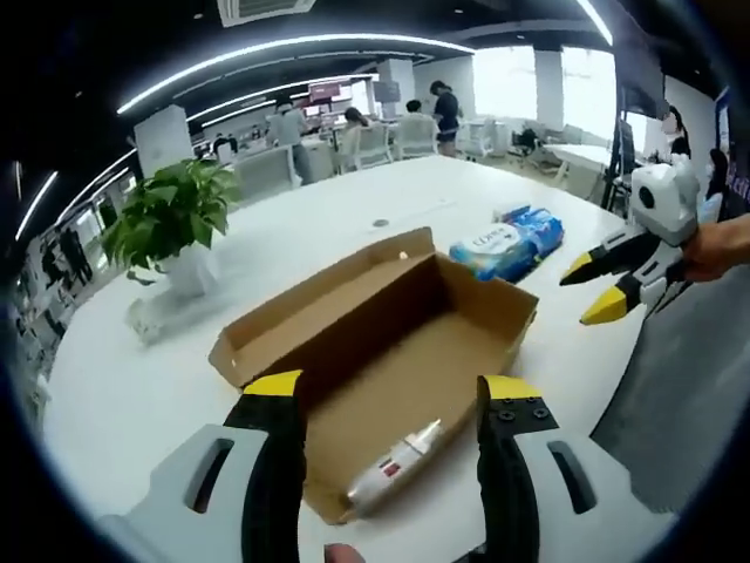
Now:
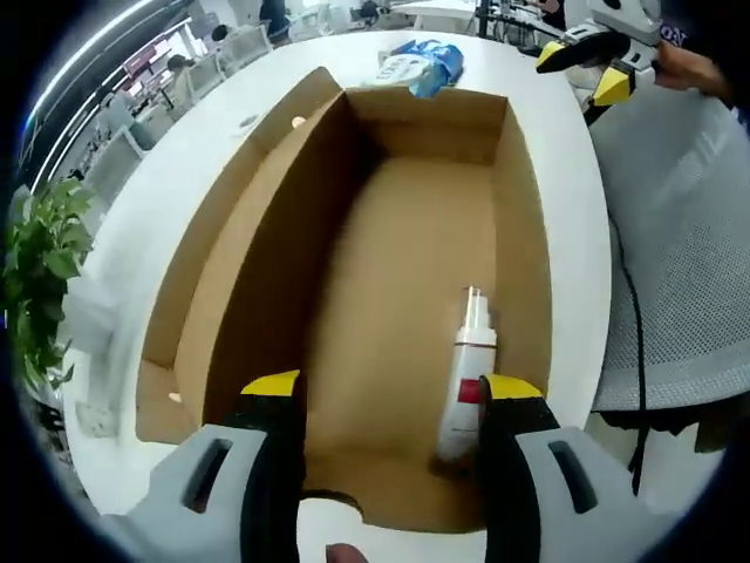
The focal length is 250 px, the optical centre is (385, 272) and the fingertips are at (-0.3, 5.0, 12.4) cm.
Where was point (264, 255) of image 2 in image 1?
[332, 338]
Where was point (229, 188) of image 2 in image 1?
[339, 273]
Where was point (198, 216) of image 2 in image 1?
[309, 280]
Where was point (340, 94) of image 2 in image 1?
[431, 254]
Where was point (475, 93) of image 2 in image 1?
[518, 289]
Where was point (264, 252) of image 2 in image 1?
[333, 336]
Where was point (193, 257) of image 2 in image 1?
[289, 305]
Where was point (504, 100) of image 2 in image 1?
[535, 301]
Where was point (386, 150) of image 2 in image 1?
[452, 305]
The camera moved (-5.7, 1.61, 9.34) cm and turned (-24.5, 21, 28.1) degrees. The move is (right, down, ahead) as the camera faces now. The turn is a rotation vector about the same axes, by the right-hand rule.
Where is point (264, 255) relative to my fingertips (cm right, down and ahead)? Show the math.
In image 1: (332, 338)
Lens distortion: too large to triangulate
Depth ≈ 13.8 cm
Right of the camera ≈ -7.3 cm
Down from the camera ≈ -1.1 cm
From the fingertips = (right, down, depth) - fingertips = (-7.3, -1.1, 13.8) - (-0.3, 5.0, 12.4) = (-7.0, -6.1, 1.4) cm
Between the fingers? no
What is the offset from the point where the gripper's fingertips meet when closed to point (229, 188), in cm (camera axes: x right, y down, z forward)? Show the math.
In image 1: (339, 273)
Lens distortion: too large to triangulate
Depth ≈ 23.9 cm
Right of the camera ≈ -18.4 cm
Down from the camera ≈ -9.9 cm
From the fingertips = (right, down, depth) - fingertips = (-18.4, -9.9, 23.9) - (-0.3, 5.0, 12.4) = (-18.1, -14.9, 11.5) cm
Between the fingers? no
